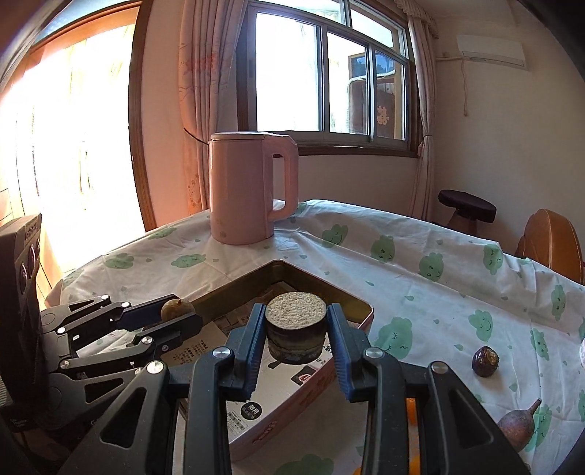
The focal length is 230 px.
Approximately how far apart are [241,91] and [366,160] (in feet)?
3.467

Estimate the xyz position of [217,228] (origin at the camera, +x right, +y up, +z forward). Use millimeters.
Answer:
(-156, 47, 432)

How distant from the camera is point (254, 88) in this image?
0.943 metres

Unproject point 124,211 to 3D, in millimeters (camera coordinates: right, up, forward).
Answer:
(-837, 200, 857)

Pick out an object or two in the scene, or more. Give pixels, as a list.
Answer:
- dark round fruit (484, 361)
- brown pear-shaped fruit (517, 426)

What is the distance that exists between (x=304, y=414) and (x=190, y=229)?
0.432 meters

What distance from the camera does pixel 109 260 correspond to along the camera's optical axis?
0.327 metres

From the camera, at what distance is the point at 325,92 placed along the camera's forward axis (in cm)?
120.3

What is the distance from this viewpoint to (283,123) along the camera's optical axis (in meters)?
1.205

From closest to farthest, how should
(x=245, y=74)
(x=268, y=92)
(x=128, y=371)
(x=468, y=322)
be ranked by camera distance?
1. (x=128, y=371)
2. (x=468, y=322)
3. (x=245, y=74)
4. (x=268, y=92)

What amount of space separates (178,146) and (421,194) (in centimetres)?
213.0

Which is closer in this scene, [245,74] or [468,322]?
[468,322]

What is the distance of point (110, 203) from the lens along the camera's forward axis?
792mm

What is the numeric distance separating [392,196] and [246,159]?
184.3cm

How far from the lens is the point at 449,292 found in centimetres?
28.4

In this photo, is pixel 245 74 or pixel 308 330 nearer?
pixel 308 330

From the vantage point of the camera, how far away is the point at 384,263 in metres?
0.355

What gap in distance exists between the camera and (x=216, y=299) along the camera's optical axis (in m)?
0.245
